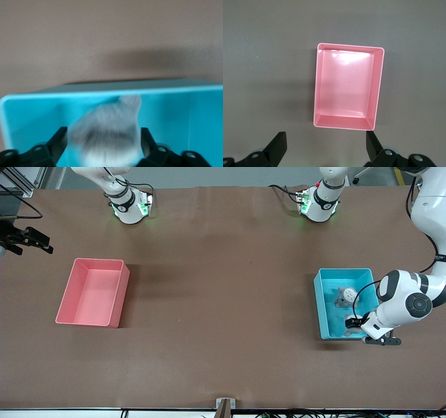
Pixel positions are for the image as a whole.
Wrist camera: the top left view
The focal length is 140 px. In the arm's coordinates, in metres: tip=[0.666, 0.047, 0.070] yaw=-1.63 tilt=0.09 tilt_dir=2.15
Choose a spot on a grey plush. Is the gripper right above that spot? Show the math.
Grey plush: pixel (106, 134)
Spot straight below the gripper: (104, 135)
Gap right in the image ~ 0.004 m
Gap up in the image ~ 0.005 m
Image right, in the arm's axes = (cos(yaw), sin(yaw)) = (cos(-1.63), sin(-1.63)) = (-0.059, -0.998)
Image up, in the arm's axes = (-sin(yaw), cos(yaw)) = (0.998, -0.059)
Move = gap right * image right + gap up * image up = 0.004 * (-0.059, -0.998) + 0.005 * (0.998, -0.059) = (0.005, -0.004) m
Goal = tip + move = (0.666, 0.047) + (0.005, -0.004) = (0.671, 0.043) m
Distance to move = sqrt(0.005**2 + (-0.004)**2) = 0.006 m
Lined up (within 0.02 m)? 0.006 < 0.02, so yes
